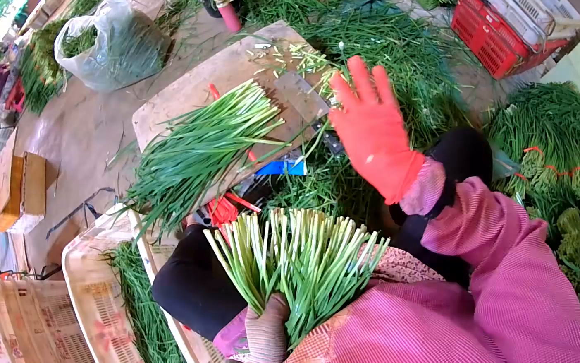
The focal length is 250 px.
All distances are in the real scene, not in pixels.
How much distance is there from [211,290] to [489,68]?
1476 mm

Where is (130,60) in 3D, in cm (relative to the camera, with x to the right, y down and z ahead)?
(-80.8, -64.9, 100.8)

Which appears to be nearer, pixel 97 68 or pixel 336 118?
pixel 336 118

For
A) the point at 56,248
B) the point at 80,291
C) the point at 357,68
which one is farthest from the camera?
the point at 56,248

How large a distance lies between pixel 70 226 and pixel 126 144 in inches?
26.06

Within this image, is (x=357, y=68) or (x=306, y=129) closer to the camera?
(x=357, y=68)

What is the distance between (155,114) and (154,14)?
131.5cm

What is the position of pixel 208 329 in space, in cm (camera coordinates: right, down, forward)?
(-16.7, 29.8, 43.3)

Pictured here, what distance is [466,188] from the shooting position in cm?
25.0

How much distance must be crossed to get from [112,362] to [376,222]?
103.2cm

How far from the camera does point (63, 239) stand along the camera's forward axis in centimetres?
106.7

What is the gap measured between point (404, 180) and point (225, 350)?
18.31 inches

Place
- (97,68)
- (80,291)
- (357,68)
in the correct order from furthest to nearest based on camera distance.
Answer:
(97,68) > (80,291) > (357,68)

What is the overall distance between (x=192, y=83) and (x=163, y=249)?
51.0 cm

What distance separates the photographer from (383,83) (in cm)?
31.2

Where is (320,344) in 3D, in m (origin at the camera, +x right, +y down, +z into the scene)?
(0.040, 0.199, 0.265)

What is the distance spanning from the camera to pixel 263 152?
2.078 feet

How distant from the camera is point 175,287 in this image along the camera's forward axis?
469 millimetres

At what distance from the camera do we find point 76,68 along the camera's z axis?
34.69 inches

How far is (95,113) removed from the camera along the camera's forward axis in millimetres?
1229

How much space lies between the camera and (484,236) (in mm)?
223

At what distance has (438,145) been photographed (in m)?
0.429
